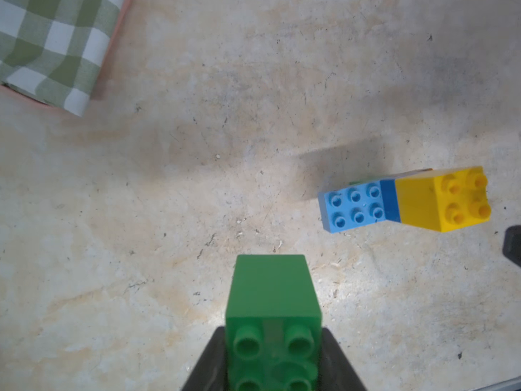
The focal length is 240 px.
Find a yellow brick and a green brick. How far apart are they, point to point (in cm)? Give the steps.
Yellow brick: pixel (442, 197), depth ≈ 13.6 cm
Green brick: pixel (272, 309), depth ≈ 7.0 cm
Difference across the image ≈ 10.3 cm
Depth difference = 13.6 - 7.0 = 6.6 cm
Total distance = √(difference across the image² + depth difference²) = √(10.3² + 6.6²) = 12.2 cm
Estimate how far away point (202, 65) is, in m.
0.229
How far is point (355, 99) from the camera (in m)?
0.246
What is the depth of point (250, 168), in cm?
23.8
